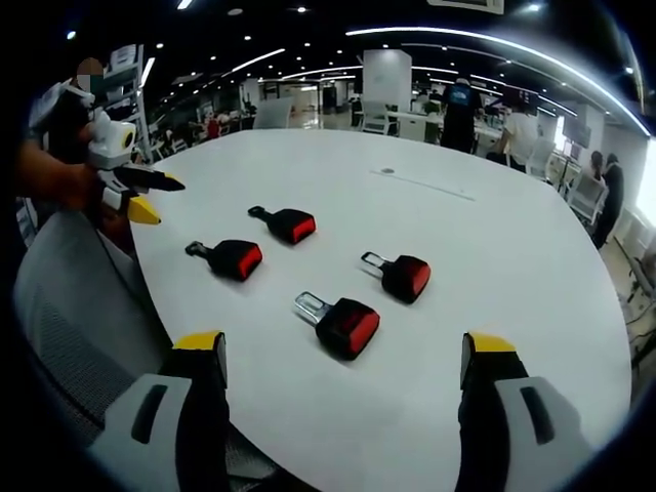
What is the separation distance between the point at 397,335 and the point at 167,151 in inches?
231.85

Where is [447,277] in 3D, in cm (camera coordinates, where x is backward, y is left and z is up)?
(-26.9, -15.4, -4.8)

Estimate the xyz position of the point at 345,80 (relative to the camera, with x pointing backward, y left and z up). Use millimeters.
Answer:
(-5322, -322, 4975)

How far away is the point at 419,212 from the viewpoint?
414 mm

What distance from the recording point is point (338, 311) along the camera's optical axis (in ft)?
0.67

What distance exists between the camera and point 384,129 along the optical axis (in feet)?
10.01

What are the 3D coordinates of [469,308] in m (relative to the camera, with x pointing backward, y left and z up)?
(-0.223, -0.167, -0.081)

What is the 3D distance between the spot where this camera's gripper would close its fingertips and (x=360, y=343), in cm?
6.8

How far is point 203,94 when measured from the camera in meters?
4.33

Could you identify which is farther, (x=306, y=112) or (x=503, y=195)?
(x=306, y=112)

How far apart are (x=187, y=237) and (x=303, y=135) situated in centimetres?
108.1

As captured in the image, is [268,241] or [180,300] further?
[268,241]

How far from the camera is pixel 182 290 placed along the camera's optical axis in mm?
254

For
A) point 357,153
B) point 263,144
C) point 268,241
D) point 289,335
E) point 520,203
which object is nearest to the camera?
point 289,335

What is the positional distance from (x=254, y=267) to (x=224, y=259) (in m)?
0.04

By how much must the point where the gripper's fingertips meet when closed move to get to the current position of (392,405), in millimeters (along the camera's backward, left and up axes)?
(-20, -45, -81)

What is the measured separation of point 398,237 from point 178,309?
1.147 ft

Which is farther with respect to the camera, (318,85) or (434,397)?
(318,85)

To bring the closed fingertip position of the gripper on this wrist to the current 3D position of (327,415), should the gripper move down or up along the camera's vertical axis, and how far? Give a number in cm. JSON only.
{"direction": "down", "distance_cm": 8.5}

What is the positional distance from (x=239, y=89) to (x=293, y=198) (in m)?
7.01

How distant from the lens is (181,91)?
3978mm

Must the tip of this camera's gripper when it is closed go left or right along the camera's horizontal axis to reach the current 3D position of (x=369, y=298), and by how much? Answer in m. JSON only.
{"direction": "right", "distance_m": 0.036}

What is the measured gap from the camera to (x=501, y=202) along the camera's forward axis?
1.539ft

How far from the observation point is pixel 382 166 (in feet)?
2.19

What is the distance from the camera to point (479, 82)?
358.5 cm

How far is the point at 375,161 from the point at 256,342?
68.4 centimetres

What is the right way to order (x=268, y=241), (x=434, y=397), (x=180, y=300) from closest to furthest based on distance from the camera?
(x=434, y=397)
(x=180, y=300)
(x=268, y=241)
